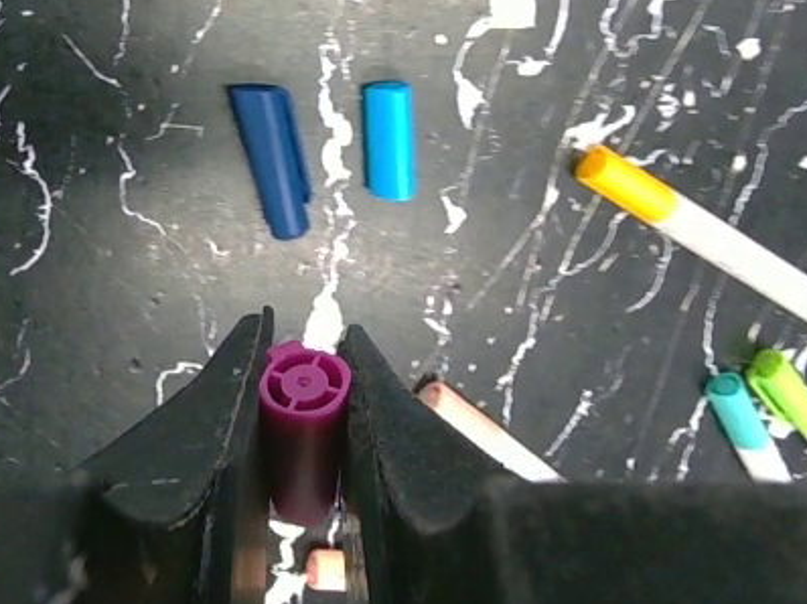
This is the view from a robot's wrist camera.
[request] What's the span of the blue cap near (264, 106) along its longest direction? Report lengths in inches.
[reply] 1.6 inches
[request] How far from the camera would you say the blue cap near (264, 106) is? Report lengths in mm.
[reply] 197 millimeters
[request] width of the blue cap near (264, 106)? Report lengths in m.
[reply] 0.014 meters
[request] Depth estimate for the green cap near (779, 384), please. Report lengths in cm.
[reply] 27.3 centimeters
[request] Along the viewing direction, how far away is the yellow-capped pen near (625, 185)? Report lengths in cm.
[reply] 23.1 centimeters
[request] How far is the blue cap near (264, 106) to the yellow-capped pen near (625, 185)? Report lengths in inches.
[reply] 4.3 inches
